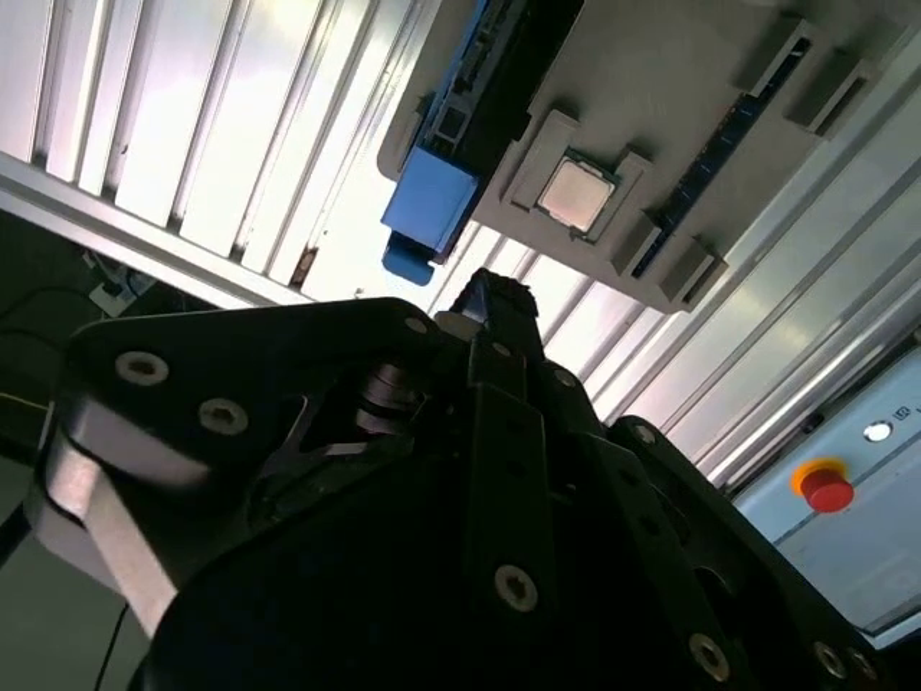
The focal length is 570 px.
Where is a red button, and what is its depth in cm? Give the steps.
Position in the image: (826, 490)
Edges: (811, 506), (841, 475)
Apparent size = sqrt((841 - 811)^2 + (506 - 475)^2) = 43 px
Real size ≈ 2.8 cm
Depth = focal length * real size / apparent size = 570 * 2.8 / 43 = 37.1 cm
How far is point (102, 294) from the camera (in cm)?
128.5
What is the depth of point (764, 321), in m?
0.371
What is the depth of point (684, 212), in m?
0.302
